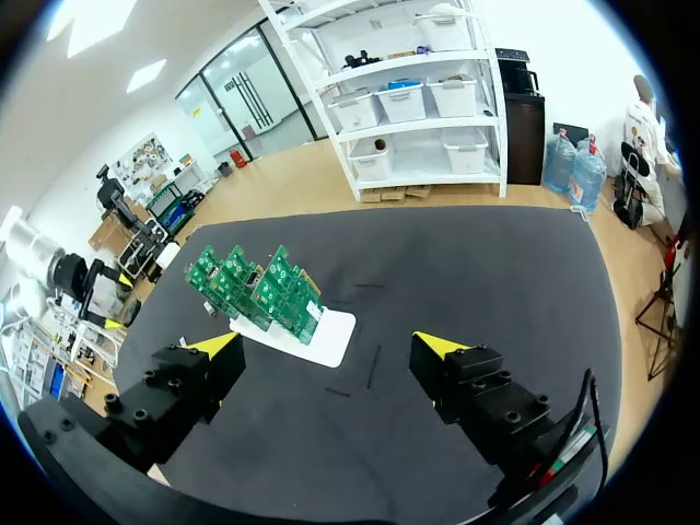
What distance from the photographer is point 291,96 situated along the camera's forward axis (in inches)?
112.62

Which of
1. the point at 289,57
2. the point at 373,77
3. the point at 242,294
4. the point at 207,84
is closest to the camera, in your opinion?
the point at 242,294

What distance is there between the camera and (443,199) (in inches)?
56.57

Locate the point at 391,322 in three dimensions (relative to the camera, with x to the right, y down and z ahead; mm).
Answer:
(74, 89, 286)

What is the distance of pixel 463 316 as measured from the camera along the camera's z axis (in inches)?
9.76

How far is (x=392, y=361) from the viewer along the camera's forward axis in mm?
249

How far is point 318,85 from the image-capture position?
1.153 m

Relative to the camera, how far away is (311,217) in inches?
20.52

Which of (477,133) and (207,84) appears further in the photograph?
(207,84)

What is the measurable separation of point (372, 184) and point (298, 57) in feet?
3.456

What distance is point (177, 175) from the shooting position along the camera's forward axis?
3520 mm

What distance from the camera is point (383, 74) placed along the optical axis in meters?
1.302

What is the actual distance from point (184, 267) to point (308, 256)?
1.544ft

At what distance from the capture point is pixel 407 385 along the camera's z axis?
0.726 feet

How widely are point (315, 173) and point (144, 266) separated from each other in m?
2.851

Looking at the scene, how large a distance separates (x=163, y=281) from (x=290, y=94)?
3.332 metres

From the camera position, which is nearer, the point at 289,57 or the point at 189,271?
the point at 189,271

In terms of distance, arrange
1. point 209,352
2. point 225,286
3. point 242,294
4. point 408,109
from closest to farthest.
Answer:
1. point 209,352
2. point 225,286
3. point 242,294
4. point 408,109

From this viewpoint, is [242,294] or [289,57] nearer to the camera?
[242,294]

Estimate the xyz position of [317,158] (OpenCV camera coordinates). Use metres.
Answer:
(-0.210, -1.242, 2.806)

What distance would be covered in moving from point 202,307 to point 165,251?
2.257 m

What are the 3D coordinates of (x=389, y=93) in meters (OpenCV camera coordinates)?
(0.319, -0.916, 1.058)

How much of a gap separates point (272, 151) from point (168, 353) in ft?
14.209
